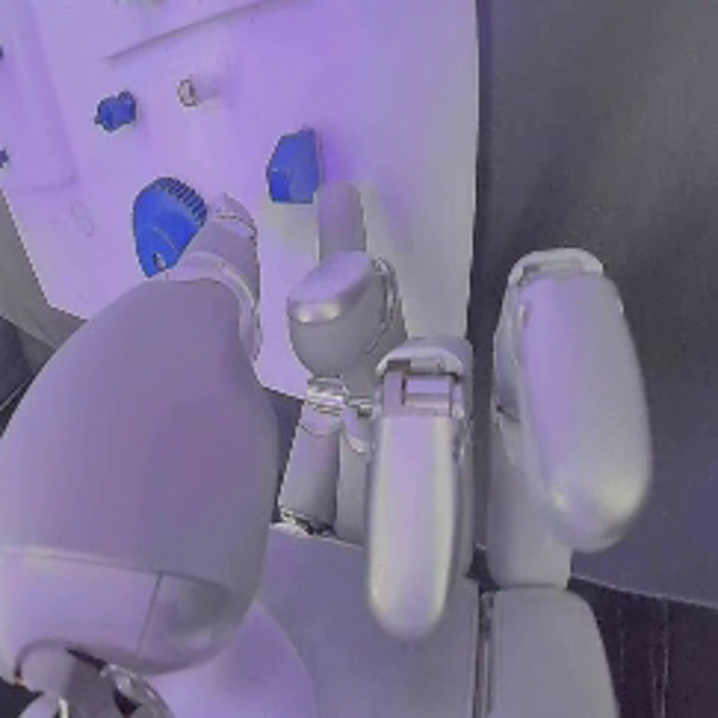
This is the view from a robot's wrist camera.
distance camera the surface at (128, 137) Looks like 16.9 cm.
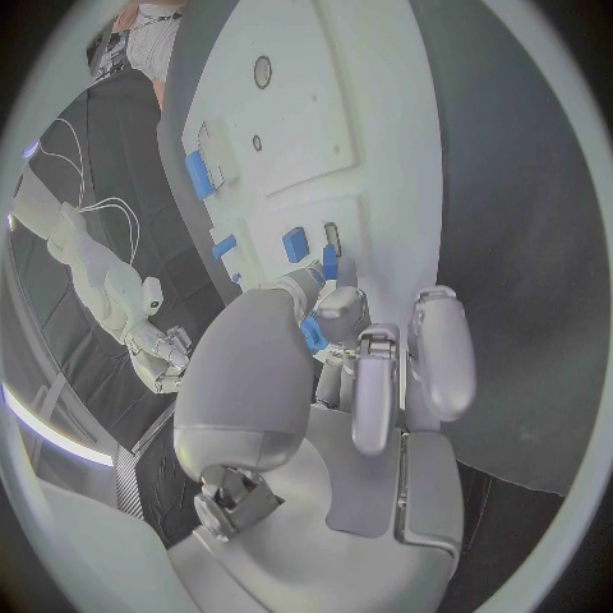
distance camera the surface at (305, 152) Looks like 10.3 cm.
